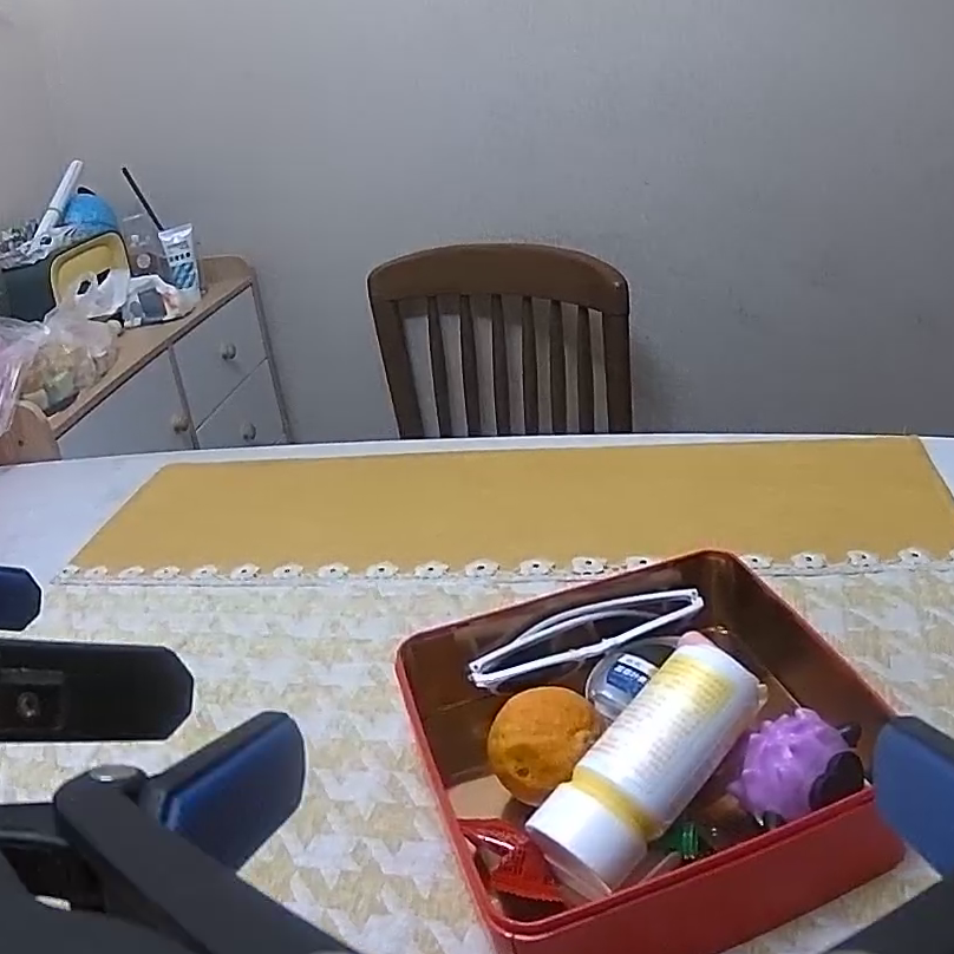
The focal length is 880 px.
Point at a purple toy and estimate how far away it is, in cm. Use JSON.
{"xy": [798, 764], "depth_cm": 33.7}
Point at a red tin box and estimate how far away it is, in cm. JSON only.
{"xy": [700, 908], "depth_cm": 29.4}
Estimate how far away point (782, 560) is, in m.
0.55
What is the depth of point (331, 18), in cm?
111.2
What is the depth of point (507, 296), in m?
1.27
